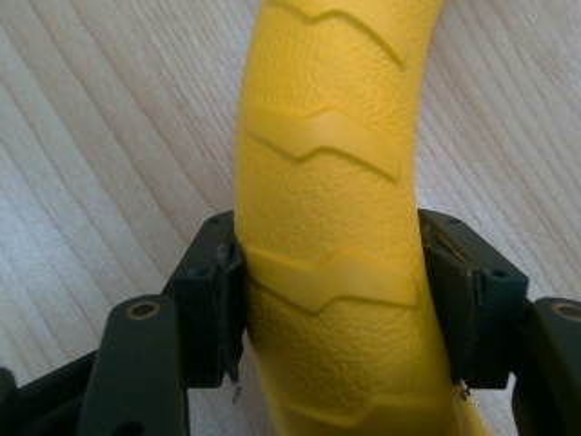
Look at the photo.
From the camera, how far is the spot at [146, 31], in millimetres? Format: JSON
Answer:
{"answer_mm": 119}
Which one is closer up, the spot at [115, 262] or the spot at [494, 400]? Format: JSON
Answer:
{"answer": "spot at [494, 400]"}
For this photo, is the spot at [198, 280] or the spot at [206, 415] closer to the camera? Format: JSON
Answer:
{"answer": "spot at [198, 280]"}
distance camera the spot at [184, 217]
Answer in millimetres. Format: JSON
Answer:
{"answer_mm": 114}
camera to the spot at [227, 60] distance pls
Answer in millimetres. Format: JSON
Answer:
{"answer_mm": 117}
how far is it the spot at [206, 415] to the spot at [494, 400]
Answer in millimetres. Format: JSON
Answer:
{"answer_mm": 75}
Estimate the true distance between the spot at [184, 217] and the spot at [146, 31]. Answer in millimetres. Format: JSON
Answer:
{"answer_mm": 58}
